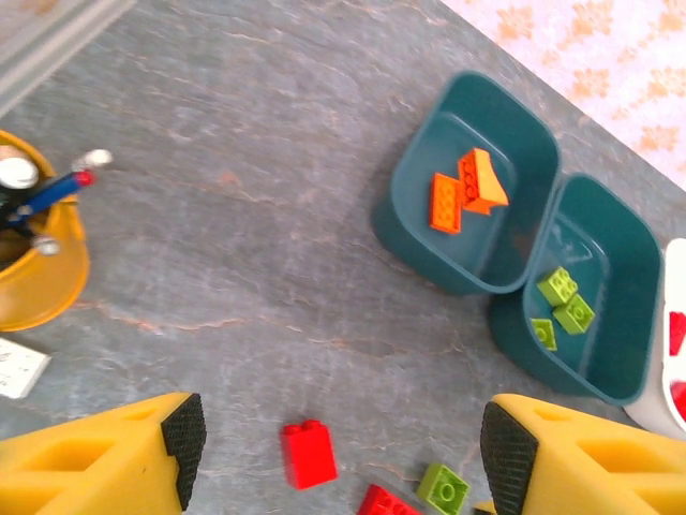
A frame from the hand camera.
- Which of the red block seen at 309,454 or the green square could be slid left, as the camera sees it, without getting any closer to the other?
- The red block
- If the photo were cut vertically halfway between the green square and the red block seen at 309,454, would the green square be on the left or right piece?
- Right
